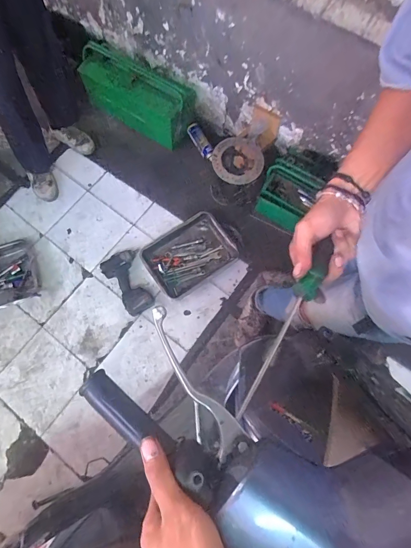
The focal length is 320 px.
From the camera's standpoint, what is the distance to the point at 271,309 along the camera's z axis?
120.5cm

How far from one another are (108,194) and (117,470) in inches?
45.62

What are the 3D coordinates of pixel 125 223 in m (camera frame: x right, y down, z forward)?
(-0.390, -0.246, 1.494)

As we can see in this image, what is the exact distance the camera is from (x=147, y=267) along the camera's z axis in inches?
56.07

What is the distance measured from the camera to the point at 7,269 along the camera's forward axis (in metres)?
1.371

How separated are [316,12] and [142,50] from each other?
973 mm

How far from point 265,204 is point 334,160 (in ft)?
1.186

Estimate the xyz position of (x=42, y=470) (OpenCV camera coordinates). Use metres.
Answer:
(-0.619, 0.738, 1.218)

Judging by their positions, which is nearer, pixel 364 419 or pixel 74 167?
pixel 364 419

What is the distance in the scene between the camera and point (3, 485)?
119.4 centimetres

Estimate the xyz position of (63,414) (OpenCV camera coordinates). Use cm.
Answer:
(-57.1, 55.5, 127.4)

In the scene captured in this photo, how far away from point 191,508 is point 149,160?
1.501 m

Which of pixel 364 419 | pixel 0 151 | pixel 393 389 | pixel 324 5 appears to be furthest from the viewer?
pixel 0 151

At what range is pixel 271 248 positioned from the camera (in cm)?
149.8

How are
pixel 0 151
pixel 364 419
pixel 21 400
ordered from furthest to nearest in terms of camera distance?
pixel 0 151 > pixel 21 400 > pixel 364 419

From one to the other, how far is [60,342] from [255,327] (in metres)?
0.831

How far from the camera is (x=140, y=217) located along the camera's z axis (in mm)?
1517

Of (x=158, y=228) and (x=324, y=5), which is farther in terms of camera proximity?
(x=158, y=228)

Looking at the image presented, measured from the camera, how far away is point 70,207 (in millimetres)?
1495

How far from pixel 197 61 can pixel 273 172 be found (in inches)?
25.14

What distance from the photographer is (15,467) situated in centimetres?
121.5

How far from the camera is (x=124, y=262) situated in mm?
1383

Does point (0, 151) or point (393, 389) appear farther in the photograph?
point (0, 151)
